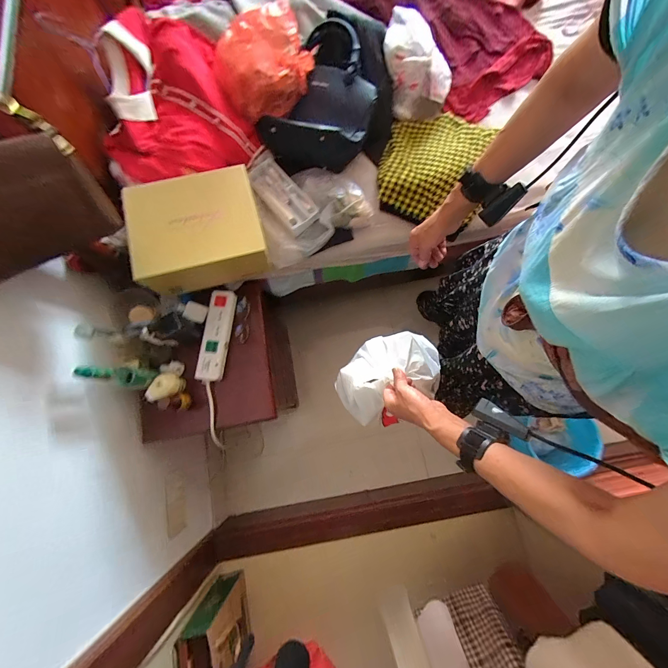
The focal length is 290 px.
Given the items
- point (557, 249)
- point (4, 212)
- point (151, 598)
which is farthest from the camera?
point (151, 598)

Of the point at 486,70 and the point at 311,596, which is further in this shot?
the point at 311,596

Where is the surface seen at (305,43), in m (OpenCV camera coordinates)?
(-0.078, -0.803, 0.798)

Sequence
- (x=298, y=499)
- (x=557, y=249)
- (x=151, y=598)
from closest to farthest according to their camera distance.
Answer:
(x=557, y=249), (x=151, y=598), (x=298, y=499)

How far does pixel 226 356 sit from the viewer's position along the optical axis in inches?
31.72

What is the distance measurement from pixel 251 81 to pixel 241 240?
41.5 cm

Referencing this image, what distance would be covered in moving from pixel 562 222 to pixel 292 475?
210.1 cm

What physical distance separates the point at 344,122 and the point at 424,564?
1.54 meters

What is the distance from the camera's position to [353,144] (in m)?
0.79

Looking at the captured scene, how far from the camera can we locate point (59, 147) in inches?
18.01

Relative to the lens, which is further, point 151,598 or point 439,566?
point 439,566

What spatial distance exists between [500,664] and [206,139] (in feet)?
4.21

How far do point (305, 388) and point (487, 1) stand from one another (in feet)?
6.29

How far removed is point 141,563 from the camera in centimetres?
75.7

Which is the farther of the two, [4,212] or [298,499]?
[298,499]

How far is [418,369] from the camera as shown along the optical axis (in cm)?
57.9

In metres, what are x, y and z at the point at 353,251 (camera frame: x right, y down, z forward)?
(0.056, -0.241, 0.841)

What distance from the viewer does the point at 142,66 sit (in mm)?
772

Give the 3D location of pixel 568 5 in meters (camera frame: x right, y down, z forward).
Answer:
(0.755, -1.056, 0.929)

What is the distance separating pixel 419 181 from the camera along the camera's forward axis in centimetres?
76.6

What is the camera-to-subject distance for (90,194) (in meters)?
0.52

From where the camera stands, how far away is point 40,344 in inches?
22.12

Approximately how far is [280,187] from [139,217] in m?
0.37
